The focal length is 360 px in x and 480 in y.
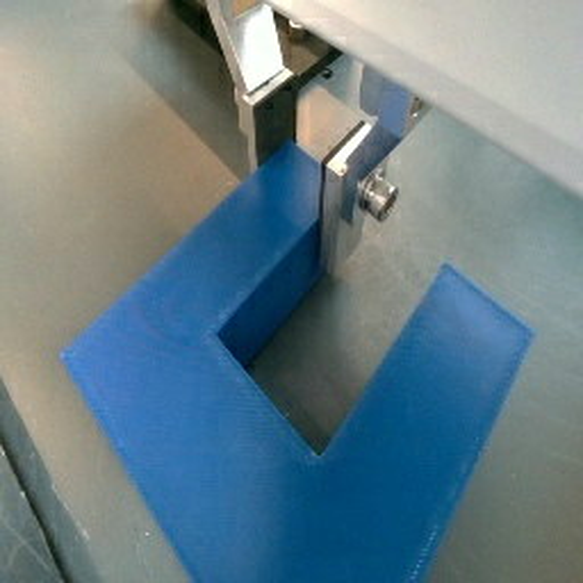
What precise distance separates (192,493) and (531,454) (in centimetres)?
11.8

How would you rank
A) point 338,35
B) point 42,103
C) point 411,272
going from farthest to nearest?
point 42,103 > point 411,272 > point 338,35

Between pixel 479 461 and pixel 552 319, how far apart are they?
62mm

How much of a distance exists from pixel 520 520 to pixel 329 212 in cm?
10.1

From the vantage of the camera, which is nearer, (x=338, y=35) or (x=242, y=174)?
(x=338, y=35)

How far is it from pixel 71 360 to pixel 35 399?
0.04m

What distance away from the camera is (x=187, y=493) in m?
0.09

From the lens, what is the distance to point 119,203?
0.17 metres

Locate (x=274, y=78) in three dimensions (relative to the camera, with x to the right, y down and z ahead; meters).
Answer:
(-0.004, -0.062, 0.137)

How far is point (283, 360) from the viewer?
137 millimetres

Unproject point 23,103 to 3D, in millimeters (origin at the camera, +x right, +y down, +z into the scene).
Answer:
(-143, -77, 192)

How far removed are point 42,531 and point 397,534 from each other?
0.330ft

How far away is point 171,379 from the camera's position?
0.10 metres

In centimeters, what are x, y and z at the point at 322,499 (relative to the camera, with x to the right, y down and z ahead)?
(0.9, 4.0, 8.9)

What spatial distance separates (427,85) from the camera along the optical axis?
6.7 centimetres

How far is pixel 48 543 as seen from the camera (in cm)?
11.0

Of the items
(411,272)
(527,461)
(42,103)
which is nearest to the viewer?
(527,461)

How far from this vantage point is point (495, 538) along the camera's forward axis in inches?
4.53

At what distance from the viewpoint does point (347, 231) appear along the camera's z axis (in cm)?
13.4

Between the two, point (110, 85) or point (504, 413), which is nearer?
point (504, 413)

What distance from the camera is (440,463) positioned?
94 mm

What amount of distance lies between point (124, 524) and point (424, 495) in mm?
92

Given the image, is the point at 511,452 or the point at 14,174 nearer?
the point at 511,452
